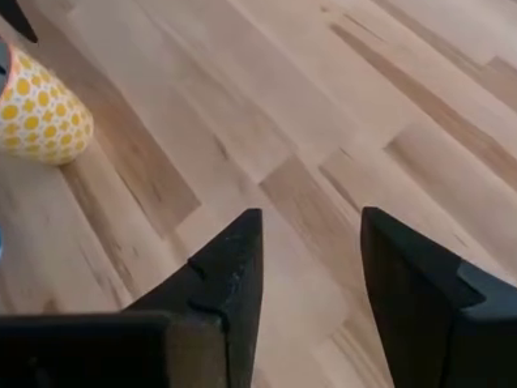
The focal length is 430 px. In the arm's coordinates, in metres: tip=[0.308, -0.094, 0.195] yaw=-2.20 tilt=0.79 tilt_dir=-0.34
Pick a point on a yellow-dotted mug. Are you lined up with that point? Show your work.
Yellow-dotted mug: at (8, 101)
Going straight down, the gripper lands at: (373, 290)
Offset right in the image ≈ -0.233 m
Offset up in the image ≈ 0.123 m
Image right, in the arm's axes = (cos(yaw), sin(yaw)) = (cos(-2.20), sin(-2.20)) = (-0.589, -0.808)
Image up, in the arm's axes = (-sin(yaw), cos(yaw)) = (0.808, -0.589)
Move = offset right · image right + offset up · image up = -0.233 · (-0.589, -0.808) + 0.123 · (0.808, -0.589) = (0.237, 0.116) m
Goal = tip + move = (0.308, -0.094) + (0.237, 0.116) = (0.545, 0.022) m
Distance to move = √(0.237² + 0.116²) = 0.264 m
Lined up (within 0.02 m)? 0.264 ≥ 0.02, so no
